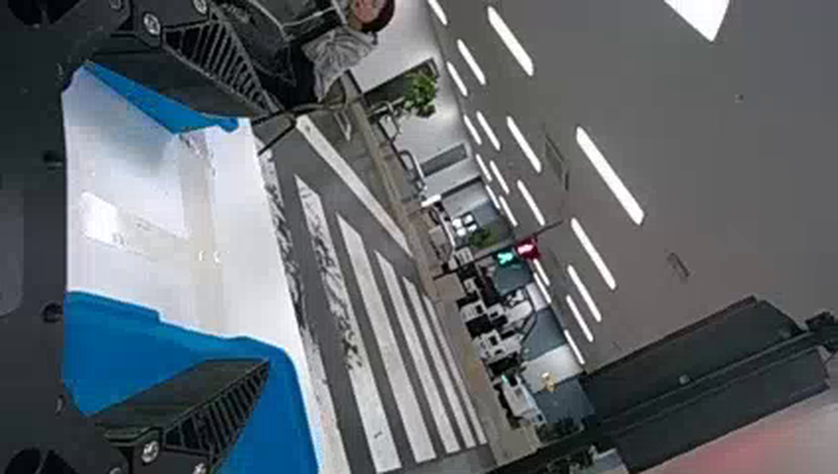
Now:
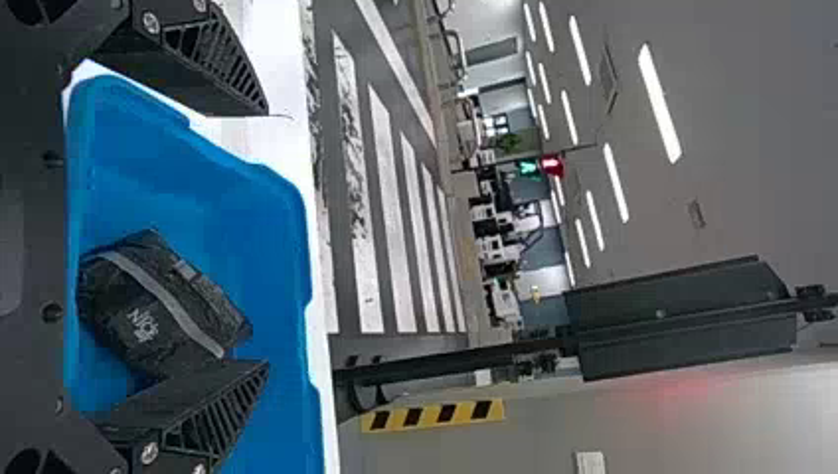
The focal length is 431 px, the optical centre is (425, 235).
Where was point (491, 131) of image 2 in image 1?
[461, 230]
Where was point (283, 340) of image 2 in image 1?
out of view
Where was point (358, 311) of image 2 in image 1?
[369, 448]
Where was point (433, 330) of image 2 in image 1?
[453, 450]
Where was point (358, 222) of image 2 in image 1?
[351, 350]
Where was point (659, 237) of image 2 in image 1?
[650, 296]
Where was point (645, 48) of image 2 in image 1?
[579, 129]
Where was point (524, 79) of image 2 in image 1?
[480, 178]
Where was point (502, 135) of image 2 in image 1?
[473, 232]
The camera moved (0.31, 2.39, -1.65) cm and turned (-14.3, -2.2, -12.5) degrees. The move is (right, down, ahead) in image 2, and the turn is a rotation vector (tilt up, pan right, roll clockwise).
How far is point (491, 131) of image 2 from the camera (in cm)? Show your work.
Match in image 1: (461, 230)
Lens distortion: small
With the camera's turn undone = (461, 230) rotated by (14.3, 2.2, 12.5) degrees = (491, 131)
Parallax in x = 491 − 491 = 0 px, too small to triangulate
Depth by eye ≈ 769.5 cm
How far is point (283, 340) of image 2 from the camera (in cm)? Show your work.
Match in image 1: out of view, so can't triangulate
Depth by eye ≈ 41.1 cm
